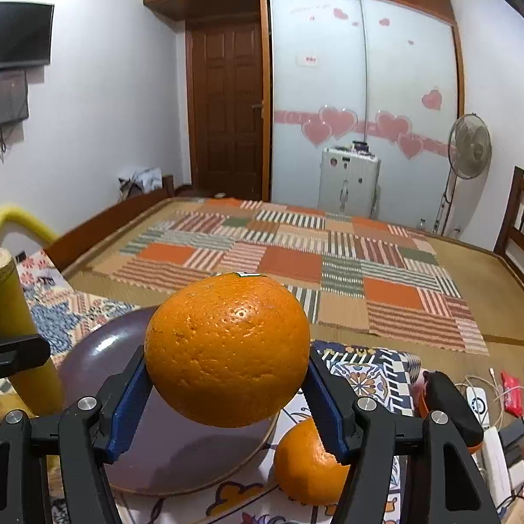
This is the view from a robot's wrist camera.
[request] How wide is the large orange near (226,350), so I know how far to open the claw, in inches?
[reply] 2.3 in
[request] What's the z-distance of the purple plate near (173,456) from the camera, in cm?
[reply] 15.6 cm
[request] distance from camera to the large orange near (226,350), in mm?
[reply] 79 mm
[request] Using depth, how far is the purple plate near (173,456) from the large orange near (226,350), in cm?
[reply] 13.1 cm
